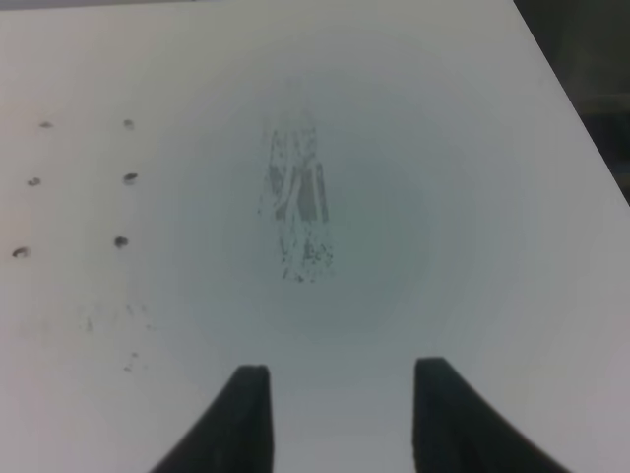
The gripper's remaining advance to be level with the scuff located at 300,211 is 34.7 centimeters.
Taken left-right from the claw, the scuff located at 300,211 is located 1.3 centimeters to the left.
